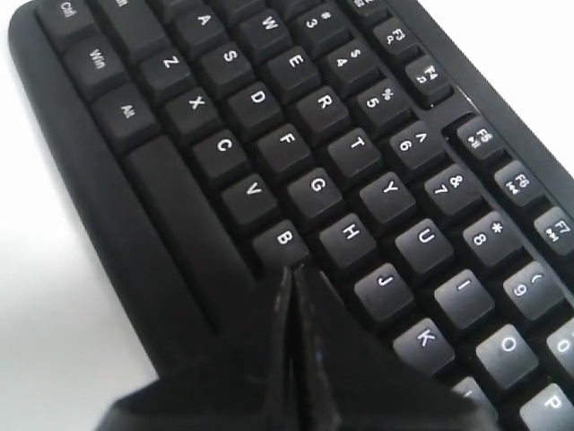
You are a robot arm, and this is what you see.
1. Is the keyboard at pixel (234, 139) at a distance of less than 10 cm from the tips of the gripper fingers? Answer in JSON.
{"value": true}
